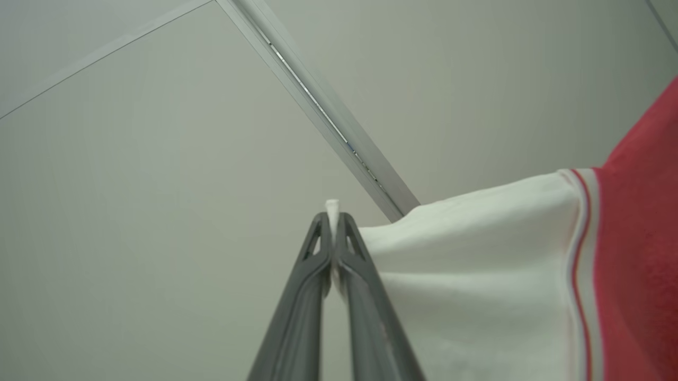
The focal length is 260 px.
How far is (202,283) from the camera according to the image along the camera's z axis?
0.399 meters

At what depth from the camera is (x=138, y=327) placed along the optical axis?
36.4cm

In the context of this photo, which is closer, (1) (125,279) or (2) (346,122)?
(1) (125,279)

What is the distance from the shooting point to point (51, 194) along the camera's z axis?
36.7 cm

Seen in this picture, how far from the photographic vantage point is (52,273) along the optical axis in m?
0.349

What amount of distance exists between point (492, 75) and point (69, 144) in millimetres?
777

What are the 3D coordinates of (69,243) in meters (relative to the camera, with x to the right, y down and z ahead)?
(-0.408, 0.065, 0.371)

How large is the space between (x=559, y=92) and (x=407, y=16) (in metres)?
0.367

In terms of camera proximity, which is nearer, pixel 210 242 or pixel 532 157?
pixel 210 242

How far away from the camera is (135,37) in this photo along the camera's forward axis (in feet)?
1.388

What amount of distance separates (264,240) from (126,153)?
0.840 ft

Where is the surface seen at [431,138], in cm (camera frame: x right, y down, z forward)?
(18.8, -12.6, 52.3)

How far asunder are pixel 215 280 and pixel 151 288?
90 millimetres

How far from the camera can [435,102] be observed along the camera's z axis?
51.9cm

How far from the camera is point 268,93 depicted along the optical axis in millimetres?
460

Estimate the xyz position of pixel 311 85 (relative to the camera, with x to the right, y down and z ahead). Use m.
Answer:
(-0.049, -0.213, 0.477)

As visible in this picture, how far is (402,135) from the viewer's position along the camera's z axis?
51.4 centimetres

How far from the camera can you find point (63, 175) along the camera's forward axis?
1.257 feet

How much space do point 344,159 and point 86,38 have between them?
0.490m

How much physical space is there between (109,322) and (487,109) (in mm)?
753
